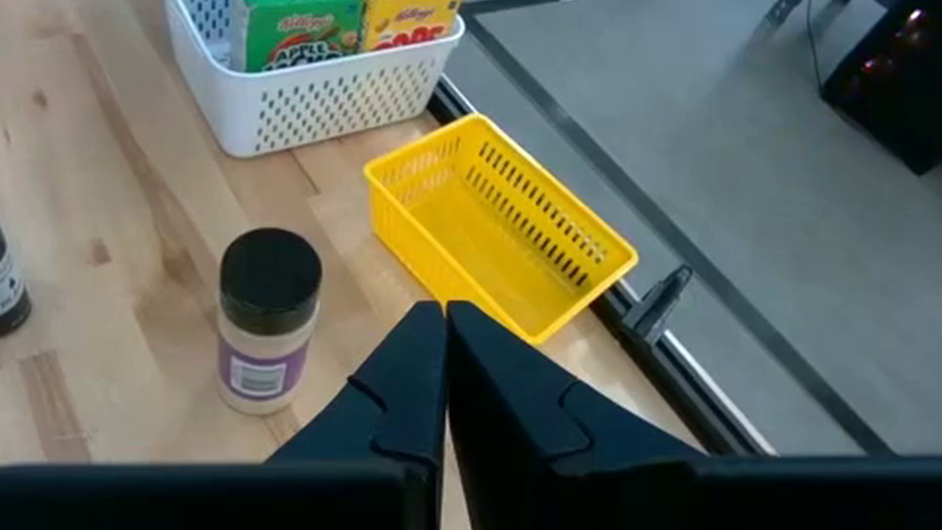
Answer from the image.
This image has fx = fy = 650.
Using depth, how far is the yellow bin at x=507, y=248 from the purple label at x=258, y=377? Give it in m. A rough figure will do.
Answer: 0.21 metres
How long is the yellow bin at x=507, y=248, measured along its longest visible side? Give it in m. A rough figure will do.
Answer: That's around 0.16 metres.
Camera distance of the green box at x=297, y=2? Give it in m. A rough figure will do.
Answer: The depth is 0.38 metres.
